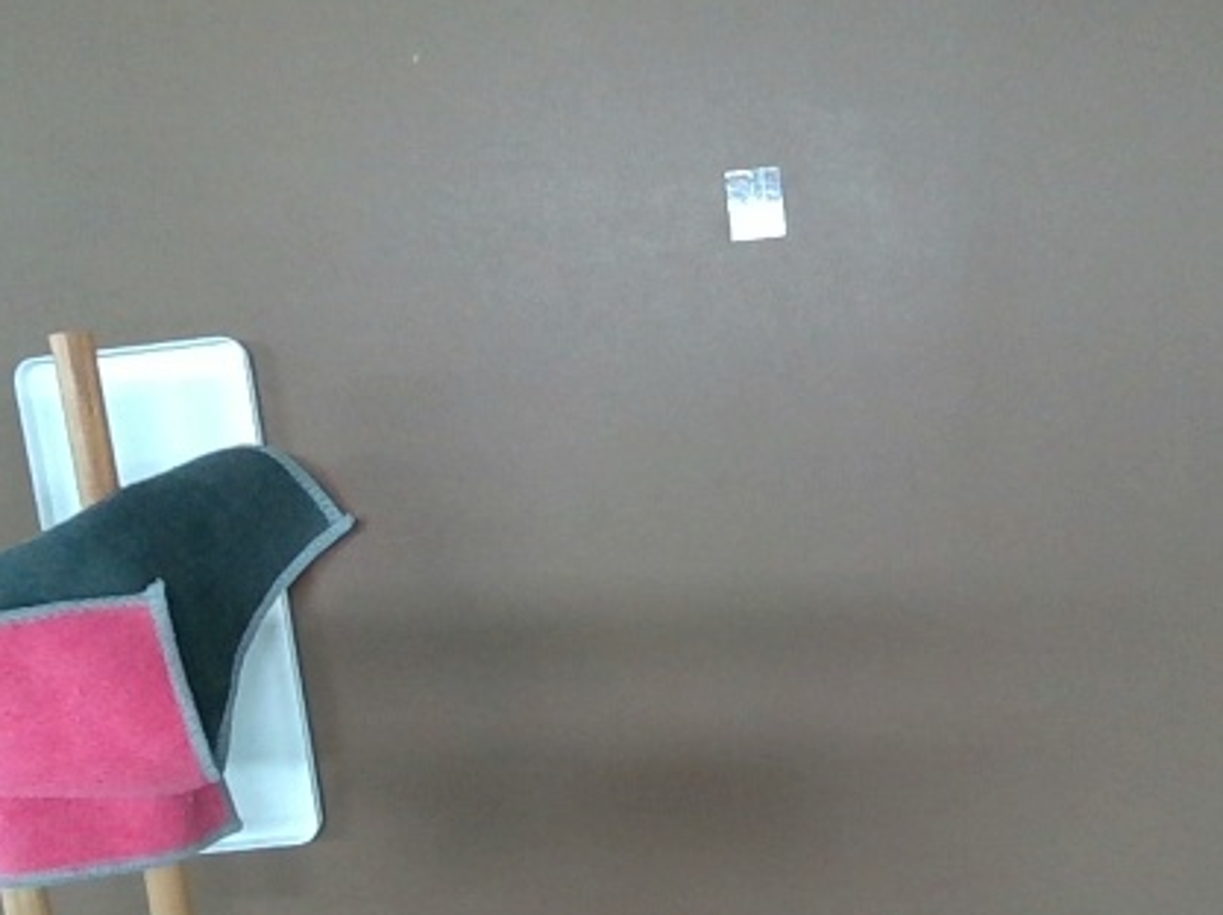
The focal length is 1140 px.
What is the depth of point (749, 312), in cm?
50.7
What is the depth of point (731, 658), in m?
0.530
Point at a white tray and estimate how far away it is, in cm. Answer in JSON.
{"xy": [183, 397], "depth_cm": 51.2}
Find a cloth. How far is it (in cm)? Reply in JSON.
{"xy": [65, 667], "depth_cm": 40.0}
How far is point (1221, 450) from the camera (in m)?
0.513
